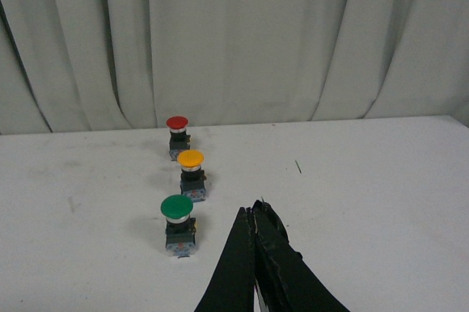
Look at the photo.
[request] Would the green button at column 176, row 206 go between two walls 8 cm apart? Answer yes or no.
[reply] Yes
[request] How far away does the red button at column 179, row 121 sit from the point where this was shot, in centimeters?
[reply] 56 cm
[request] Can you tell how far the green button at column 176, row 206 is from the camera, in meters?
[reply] 0.37 m
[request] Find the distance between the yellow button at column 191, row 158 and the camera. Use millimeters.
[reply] 463 mm
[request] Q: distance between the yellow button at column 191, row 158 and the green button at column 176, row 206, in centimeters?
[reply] 10 cm
